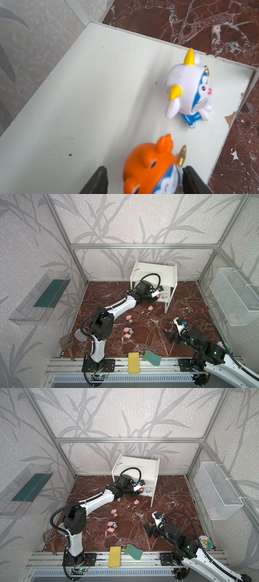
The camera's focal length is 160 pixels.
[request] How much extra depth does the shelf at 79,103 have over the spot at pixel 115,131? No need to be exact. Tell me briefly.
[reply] About 1 inch.
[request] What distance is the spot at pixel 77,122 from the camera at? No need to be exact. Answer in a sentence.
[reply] That's 6 inches.
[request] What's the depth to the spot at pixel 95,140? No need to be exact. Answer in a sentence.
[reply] The depth is 6 inches.
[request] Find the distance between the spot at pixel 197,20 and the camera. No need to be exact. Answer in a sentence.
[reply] The depth is 14 inches.
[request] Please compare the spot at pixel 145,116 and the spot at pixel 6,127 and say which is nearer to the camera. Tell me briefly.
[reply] The spot at pixel 145,116, I think.
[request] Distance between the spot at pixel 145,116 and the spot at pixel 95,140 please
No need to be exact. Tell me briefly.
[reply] Just about 2 inches.
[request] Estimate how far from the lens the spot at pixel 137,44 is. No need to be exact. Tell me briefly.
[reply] Approximately 6 inches.
